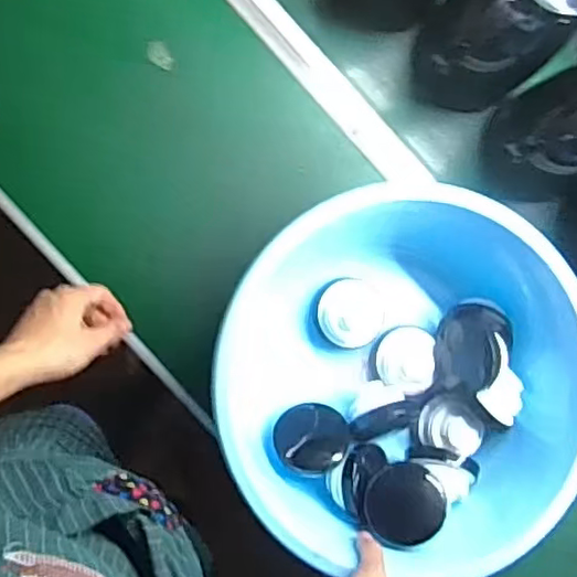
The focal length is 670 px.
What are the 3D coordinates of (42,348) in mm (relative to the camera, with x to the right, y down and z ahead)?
(-207, 50, 567)

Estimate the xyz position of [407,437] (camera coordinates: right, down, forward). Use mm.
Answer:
(132, 164, 753)

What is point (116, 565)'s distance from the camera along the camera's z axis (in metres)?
0.543

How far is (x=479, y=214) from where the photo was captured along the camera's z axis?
0.685 m

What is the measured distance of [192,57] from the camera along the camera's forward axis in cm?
76.3

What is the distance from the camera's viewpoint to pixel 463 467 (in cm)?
71.2

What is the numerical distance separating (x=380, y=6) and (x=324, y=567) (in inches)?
23.50

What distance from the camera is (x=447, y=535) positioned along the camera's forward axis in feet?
2.549

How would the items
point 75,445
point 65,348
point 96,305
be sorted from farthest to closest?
point 75,445
point 96,305
point 65,348

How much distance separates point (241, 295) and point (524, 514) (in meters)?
0.397

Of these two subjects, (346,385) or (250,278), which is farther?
(346,385)

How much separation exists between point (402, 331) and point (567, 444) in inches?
7.93

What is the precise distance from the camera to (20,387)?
553 mm

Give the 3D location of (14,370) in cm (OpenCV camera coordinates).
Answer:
(-22.1, 6.6, 54.5)

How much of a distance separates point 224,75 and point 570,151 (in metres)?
0.384

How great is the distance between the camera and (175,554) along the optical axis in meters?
0.583

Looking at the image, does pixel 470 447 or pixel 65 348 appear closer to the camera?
pixel 65 348

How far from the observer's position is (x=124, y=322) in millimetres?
668

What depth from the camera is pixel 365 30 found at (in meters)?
0.776

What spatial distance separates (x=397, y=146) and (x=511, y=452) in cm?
36.6

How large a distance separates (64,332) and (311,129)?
0.351 metres

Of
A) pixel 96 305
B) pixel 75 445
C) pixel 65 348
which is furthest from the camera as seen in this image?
pixel 75 445
